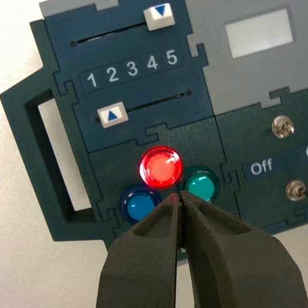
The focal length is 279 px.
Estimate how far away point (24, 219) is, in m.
0.295
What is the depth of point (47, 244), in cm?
30.1
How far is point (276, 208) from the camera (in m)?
0.227
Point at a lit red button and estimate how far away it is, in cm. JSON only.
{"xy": [160, 166], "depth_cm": 20.6}
